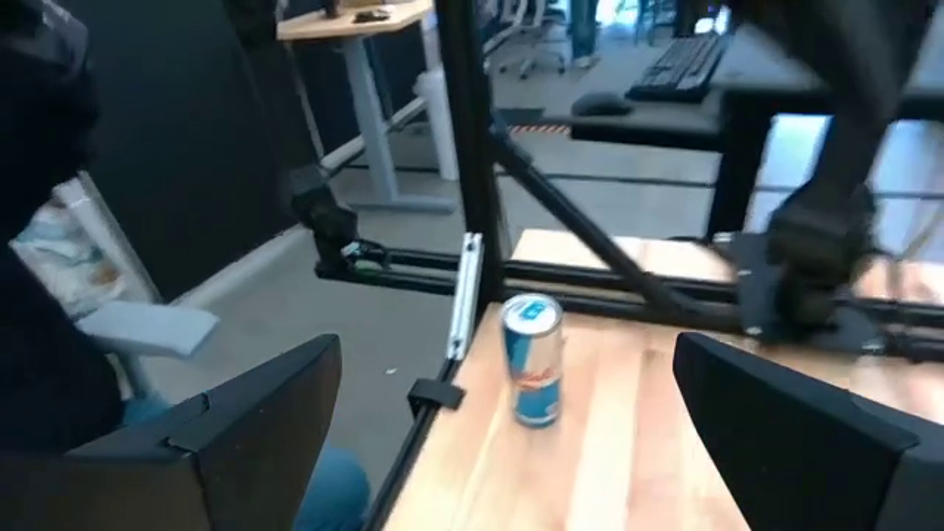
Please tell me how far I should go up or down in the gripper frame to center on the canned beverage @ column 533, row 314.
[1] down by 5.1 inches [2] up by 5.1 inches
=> 1
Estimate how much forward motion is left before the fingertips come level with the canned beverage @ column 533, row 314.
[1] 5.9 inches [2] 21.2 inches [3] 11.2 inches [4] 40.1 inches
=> 3
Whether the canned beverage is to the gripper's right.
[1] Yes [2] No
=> 1
